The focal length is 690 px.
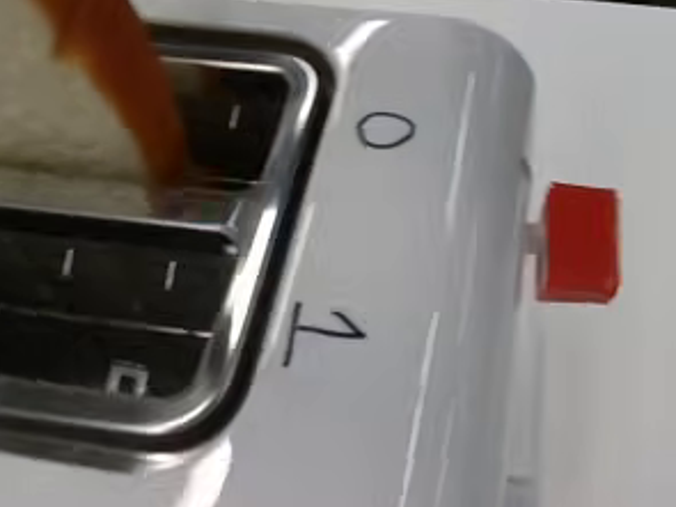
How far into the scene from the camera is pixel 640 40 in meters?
0.497

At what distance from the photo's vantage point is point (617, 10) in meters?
0.515

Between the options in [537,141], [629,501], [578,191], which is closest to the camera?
[578,191]

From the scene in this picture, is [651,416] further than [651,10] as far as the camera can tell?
No

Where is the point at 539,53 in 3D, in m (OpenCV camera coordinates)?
(0.143, -0.142, 0.498)

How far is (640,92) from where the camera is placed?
0.473 meters

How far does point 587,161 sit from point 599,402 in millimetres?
160

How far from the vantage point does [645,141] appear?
0.453 meters

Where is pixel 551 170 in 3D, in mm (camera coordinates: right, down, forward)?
(136, -53, 446)

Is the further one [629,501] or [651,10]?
[651,10]

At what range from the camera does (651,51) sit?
49.2 cm

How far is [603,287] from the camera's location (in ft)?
0.625

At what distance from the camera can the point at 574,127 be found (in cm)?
46.2

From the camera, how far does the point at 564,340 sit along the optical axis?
0.387 m

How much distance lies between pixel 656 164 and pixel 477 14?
0.574ft

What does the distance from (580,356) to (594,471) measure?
61 mm

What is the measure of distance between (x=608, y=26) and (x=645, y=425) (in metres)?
0.294

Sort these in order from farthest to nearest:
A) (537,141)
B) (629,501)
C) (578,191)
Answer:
(537,141) → (629,501) → (578,191)

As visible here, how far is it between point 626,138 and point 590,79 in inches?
2.18

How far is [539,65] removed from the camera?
49.3 cm

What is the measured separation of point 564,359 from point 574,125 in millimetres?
168

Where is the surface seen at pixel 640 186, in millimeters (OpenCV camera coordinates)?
(187, -41, 435)
